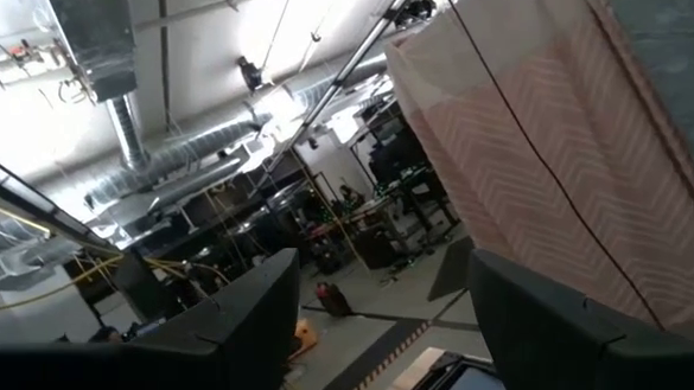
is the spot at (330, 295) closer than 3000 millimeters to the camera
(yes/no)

No.

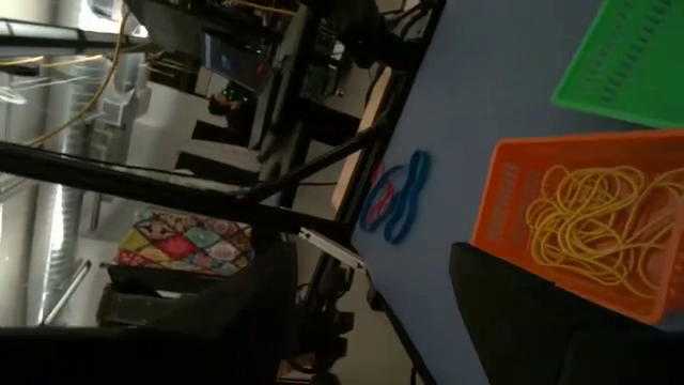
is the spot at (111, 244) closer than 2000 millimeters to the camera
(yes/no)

No.

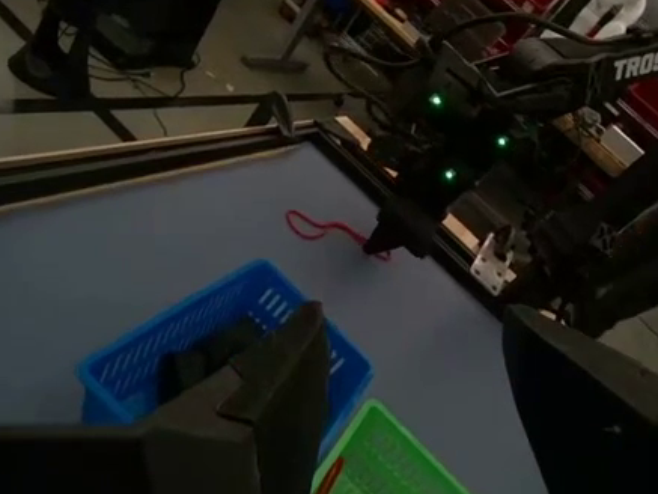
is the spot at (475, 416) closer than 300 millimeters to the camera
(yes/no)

No.

